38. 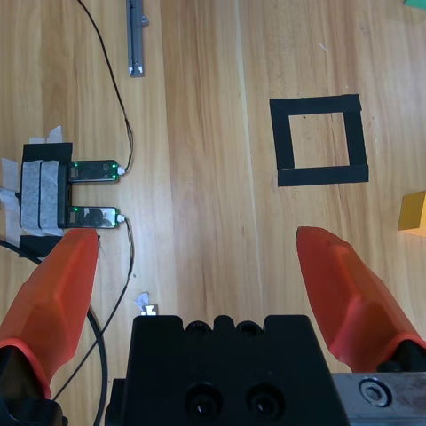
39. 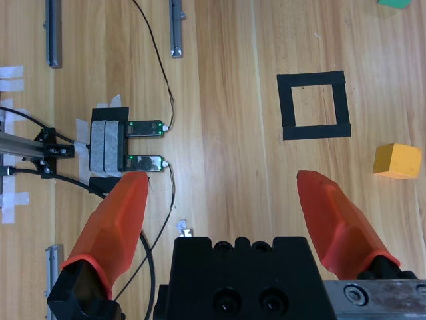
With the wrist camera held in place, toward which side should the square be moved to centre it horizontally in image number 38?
Left
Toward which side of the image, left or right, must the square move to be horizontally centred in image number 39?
Left
